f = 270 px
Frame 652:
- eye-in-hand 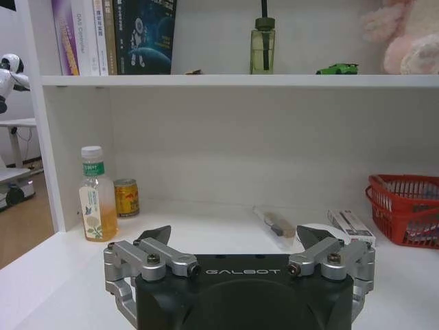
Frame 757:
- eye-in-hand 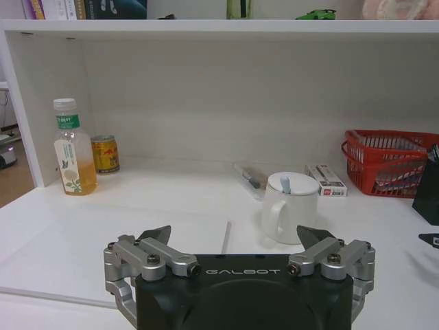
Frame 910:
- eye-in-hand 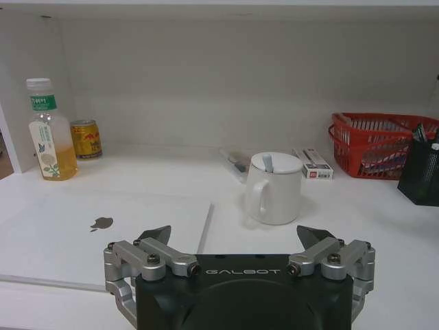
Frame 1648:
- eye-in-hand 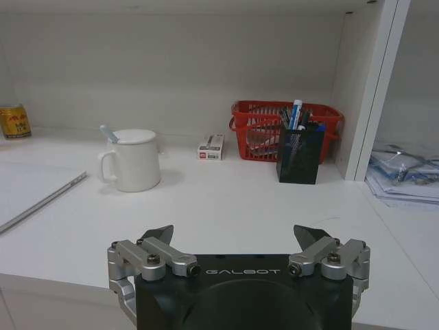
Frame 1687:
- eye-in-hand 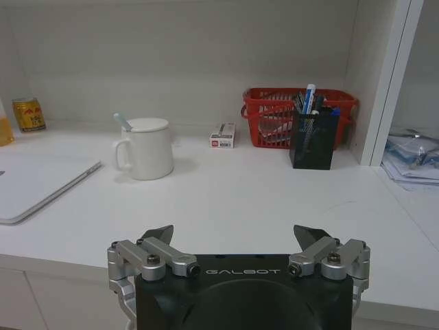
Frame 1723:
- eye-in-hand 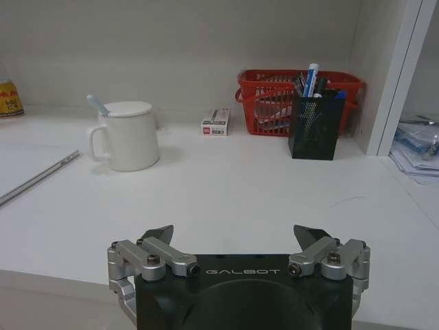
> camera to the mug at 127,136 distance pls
41.7 cm
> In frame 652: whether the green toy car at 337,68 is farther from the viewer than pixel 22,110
no
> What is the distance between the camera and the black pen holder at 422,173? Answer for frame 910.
49.9 cm
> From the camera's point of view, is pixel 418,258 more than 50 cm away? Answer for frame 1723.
no
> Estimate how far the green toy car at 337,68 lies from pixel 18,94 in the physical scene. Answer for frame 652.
441.6 cm
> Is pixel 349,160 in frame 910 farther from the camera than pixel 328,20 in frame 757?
yes
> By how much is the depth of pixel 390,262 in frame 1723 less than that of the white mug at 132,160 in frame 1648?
20.1 cm
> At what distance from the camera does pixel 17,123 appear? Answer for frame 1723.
66.8 cm
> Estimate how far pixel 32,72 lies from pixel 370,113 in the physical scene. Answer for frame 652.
76.0 cm
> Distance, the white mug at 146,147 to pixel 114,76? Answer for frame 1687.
45.0 cm
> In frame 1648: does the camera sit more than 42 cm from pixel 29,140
yes
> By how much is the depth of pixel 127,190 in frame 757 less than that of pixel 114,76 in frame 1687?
18.0 cm
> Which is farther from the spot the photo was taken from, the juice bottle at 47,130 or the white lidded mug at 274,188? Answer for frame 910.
the juice bottle
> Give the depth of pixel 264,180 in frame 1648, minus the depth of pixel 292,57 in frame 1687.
-14.9 cm
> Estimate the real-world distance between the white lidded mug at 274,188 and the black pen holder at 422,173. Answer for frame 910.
30.5 cm
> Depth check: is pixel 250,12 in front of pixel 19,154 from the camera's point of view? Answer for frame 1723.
no
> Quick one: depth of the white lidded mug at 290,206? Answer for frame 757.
42.4 cm
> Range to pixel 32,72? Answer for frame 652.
52.3 cm
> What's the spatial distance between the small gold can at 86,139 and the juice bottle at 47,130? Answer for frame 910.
13.1 cm
